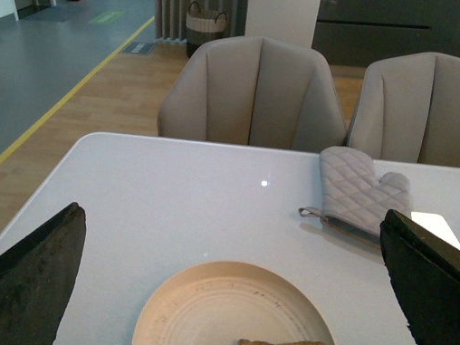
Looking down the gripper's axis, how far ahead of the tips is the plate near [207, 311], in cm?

20.3cm.

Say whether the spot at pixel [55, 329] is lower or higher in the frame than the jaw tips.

Lower.

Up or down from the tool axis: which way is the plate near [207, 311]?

Down.

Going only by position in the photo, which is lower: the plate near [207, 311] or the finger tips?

The plate near [207, 311].

